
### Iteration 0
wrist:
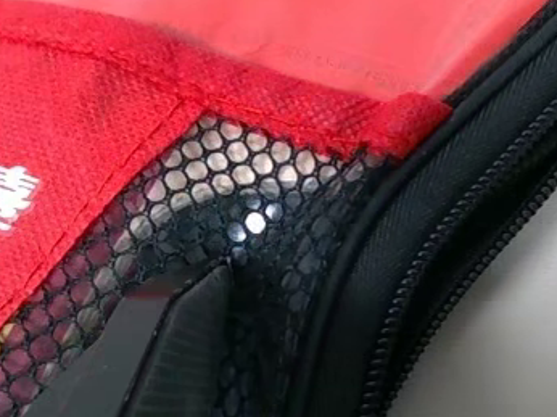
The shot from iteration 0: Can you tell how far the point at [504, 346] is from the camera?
Approximately 4.0 inches.

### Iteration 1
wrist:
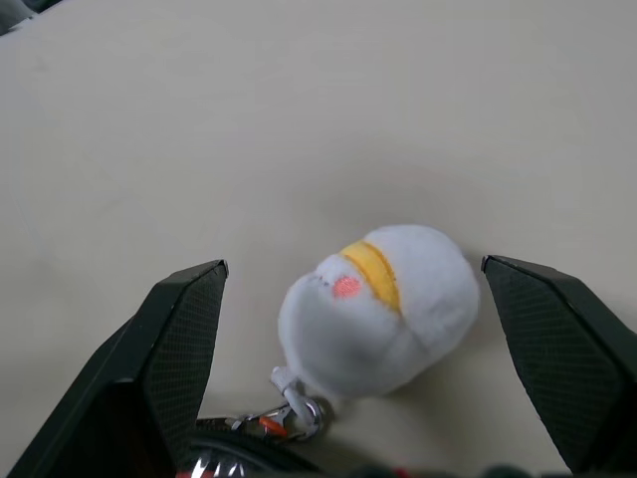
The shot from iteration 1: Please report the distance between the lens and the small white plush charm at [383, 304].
Approximately 4.8 inches.
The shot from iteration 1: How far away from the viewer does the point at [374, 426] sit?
Approximately 5.2 inches.
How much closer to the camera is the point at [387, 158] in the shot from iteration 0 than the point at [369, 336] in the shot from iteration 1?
1.1 inches.
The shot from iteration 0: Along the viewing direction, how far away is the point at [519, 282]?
Approximately 4.1 inches.
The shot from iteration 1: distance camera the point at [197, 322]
Approximately 3.2 inches.
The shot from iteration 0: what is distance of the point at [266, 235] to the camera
Approximately 3.9 inches.
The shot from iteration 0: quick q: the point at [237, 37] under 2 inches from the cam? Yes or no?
No.
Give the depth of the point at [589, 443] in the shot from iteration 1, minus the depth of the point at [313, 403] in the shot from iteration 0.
-0.9 inches.
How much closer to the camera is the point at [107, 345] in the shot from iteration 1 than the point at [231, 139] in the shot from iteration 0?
1.6 inches.
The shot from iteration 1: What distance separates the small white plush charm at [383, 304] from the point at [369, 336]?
Approximately 0.4 inches.
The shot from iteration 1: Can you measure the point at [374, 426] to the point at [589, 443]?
Approximately 3.1 inches.
